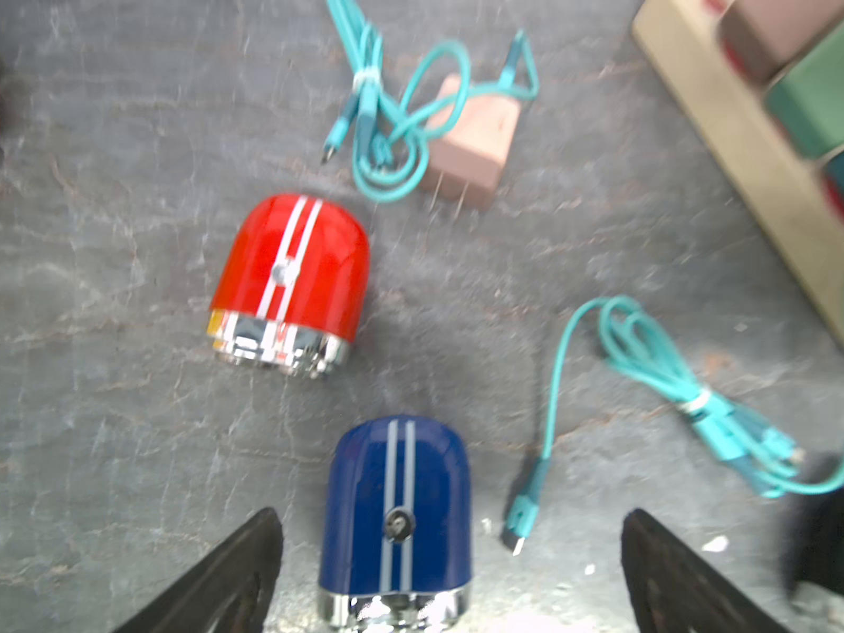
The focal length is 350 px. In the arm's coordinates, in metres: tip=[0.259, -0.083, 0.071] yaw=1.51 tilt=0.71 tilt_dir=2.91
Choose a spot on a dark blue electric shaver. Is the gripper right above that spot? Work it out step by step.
Dark blue electric shaver: pixel (396, 520)
Going straight down, the gripper lands at: (438, 489)
Error right in the picture ≈ -0.015 m
Error up in the picture ≈ -0.009 m
Picture right, in the arm's axes = (cos(yaw), sin(yaw)) = (cos(1.51), sin(1.51)) = (0.061, 0.998)
Picture up, in the arm's axes = (-sin(yaw), cos(yaw)) = (-0.998, 0.061)
Move = error right * picture right + error up * picture up = -0.015 * (0.061, 0.998) + (-0.009) * (-0.998, 0.061) = (0.008, -0.016) m
Goal = tip + move = (0.259, -0.083) + (0.008, -0.016) = (0.267, -0.099) m
Length of the move = sqrt(0.008^2 + (-0.016)^2) = 0.018 m
Lined up (within 0.02 m)? 0.018 < 0.02, so yes
